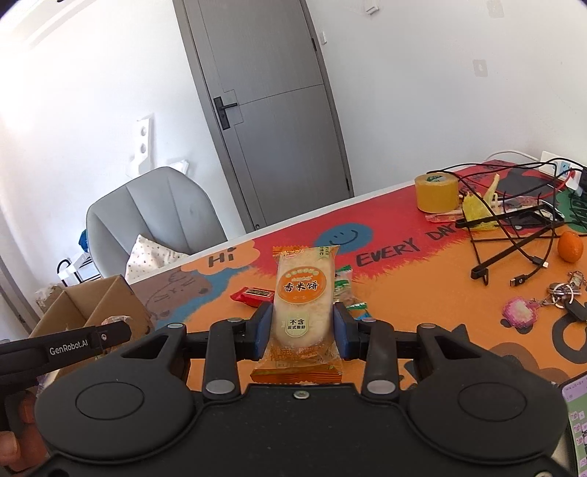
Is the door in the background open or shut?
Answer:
The door in the background is shut.
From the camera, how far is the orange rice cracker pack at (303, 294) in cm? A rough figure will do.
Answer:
14
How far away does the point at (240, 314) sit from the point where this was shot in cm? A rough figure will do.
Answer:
33
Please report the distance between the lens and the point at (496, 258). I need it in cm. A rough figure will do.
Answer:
27
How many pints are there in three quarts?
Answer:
There are six pints in three quarts.
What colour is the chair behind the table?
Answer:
Grey
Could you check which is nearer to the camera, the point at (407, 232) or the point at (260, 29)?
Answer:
point at (407, 232)
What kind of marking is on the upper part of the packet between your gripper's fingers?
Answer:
Printed Chinese characters
